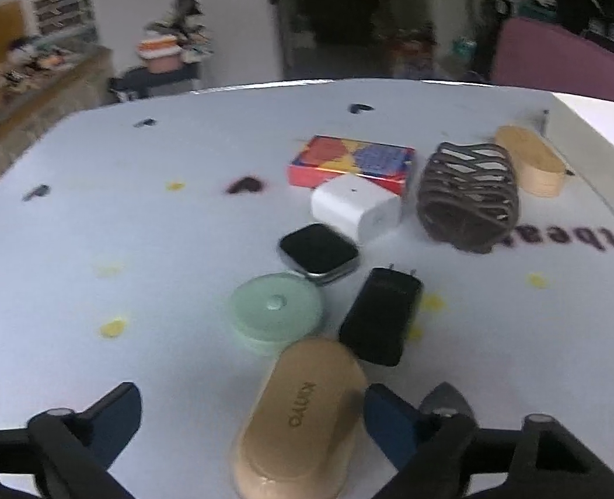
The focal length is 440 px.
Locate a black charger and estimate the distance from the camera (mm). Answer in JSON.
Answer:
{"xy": [381, 315], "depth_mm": 203}

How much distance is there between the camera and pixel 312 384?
15.1cm

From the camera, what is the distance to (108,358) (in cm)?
20.9

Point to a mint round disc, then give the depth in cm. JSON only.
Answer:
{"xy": [275, 310], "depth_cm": 21.6}

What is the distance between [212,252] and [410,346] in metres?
0.139

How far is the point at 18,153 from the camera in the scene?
1568 mm

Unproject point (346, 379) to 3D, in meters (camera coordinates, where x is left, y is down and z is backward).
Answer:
(-0.015, 0.047, -0.154)

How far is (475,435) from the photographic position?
0.088 m

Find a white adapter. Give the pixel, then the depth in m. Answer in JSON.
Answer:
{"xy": [356, 208], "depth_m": 0.265}

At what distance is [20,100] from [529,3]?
220.7cm

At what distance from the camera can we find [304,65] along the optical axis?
336.3cm

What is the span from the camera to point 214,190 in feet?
1.121

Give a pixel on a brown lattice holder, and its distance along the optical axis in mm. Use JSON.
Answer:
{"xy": [468, 195], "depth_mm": 244}

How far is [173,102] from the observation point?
0.533 metres

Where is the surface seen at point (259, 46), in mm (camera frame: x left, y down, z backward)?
(268, -1293, -2551)

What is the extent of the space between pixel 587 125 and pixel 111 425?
41.1 centimetres

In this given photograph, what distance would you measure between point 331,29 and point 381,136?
4119 mm

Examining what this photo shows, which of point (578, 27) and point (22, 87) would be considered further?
point (22, 87)

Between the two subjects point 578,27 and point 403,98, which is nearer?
point 403,98

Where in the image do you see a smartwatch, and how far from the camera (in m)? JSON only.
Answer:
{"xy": [318, 250], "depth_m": 0.255}

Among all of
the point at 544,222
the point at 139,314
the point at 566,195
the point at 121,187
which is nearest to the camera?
the point at 139,314

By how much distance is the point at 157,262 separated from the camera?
27.2cm

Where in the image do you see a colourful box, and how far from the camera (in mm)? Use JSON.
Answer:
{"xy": [351, 160], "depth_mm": 328}
